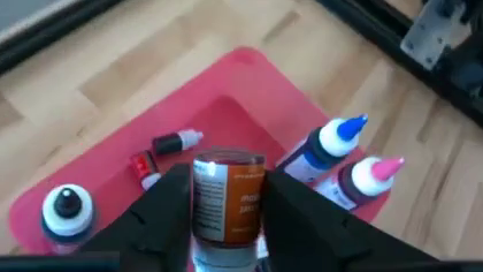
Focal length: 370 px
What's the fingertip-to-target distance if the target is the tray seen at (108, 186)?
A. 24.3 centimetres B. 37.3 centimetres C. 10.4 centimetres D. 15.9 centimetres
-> A
